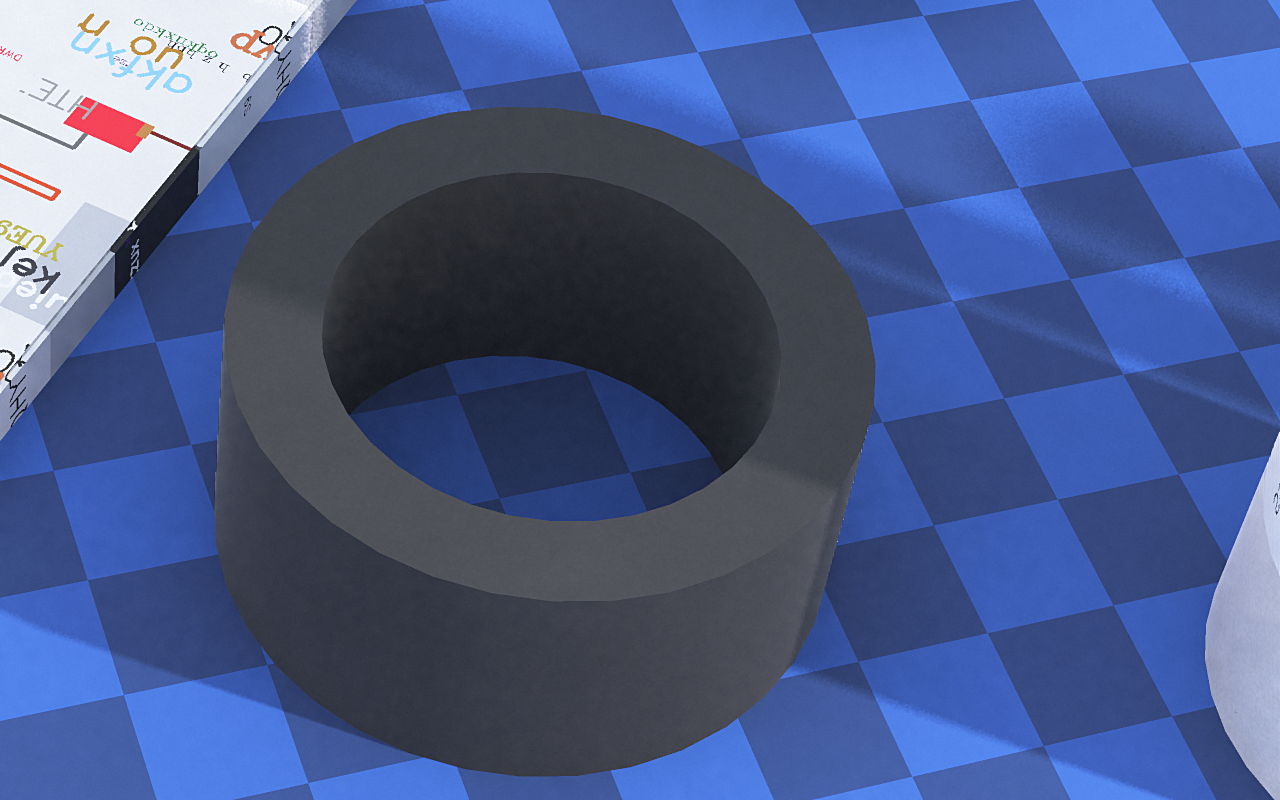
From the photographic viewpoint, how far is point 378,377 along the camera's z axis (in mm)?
631

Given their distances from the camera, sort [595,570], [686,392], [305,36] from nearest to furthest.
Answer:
[595,570], [686,392], [305,36]

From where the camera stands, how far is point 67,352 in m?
0.63

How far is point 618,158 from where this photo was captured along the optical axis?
2.008 ft

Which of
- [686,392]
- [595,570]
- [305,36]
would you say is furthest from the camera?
[305,36]

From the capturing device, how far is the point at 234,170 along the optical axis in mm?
665

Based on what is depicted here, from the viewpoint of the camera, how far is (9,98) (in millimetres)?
651

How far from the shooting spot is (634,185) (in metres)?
0.61

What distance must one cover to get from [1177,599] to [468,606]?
0.468 ft

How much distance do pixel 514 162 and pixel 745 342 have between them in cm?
5.0

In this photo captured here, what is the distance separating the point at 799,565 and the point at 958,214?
0.13m

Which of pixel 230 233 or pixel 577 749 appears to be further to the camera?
pixel 230 233

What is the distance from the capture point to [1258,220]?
0.69m

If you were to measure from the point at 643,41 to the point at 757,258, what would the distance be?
11.3 centimetres

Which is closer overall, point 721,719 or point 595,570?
point 595,570

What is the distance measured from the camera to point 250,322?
1.895 ft

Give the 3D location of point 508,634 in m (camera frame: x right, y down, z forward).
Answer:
(-0.021, 0.037, 0.556)

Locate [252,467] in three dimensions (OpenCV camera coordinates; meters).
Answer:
(-0.062, 0.011, 0.568)

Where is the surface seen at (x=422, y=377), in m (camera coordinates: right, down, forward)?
(-0.039, -0.004, 0.638)

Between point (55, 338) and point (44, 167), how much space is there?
37mm

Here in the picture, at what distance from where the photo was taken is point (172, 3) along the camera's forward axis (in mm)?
672

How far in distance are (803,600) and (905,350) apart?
83mm

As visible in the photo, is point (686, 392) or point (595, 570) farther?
point (686, 392)
